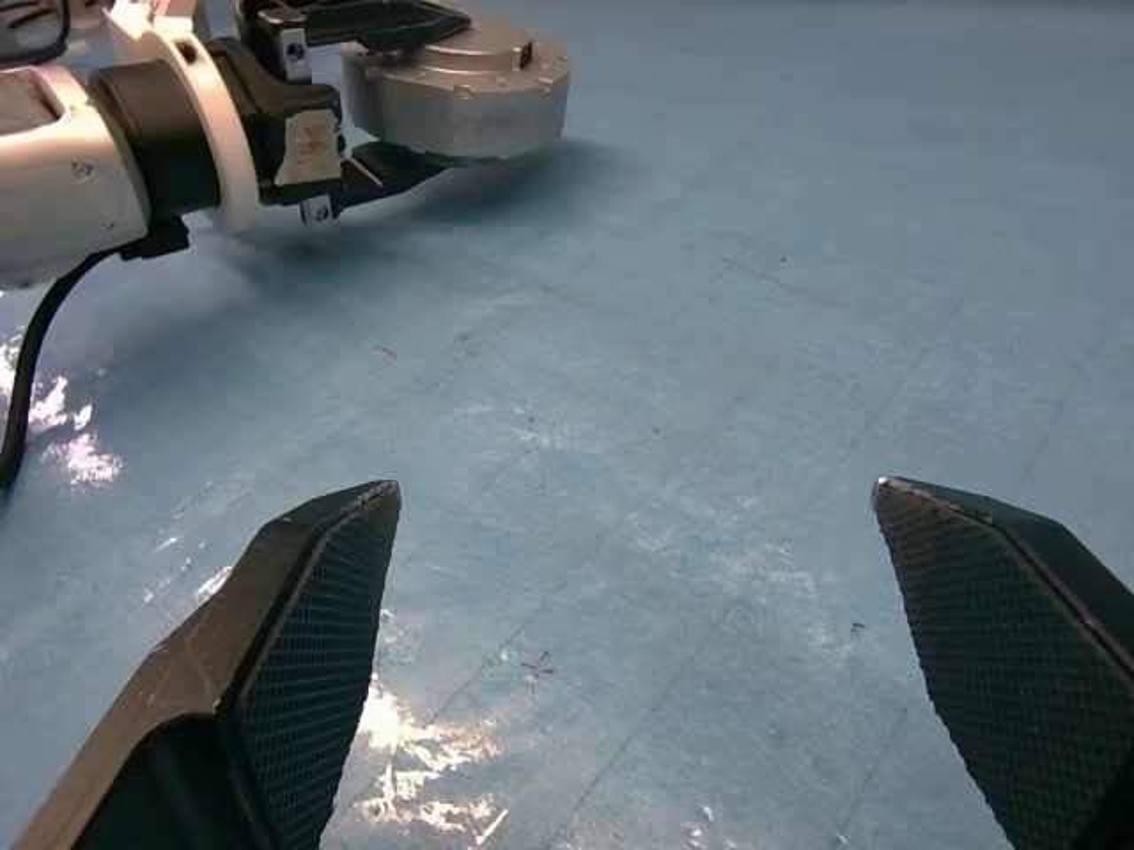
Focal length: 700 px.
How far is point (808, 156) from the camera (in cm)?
29.6
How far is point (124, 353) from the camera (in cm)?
26.0
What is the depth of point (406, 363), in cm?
22.9
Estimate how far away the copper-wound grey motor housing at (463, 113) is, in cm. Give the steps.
Real size ≈ 4.8 cm
Edge pixels: (448, 37), (474, 165)
Apparent size = √((474 - 448)² + (165 - 37)²) = 131 px
Distance from the camera = focal length · real size / apparent size = 700 · 4.8 / 131 = 25.6 cm
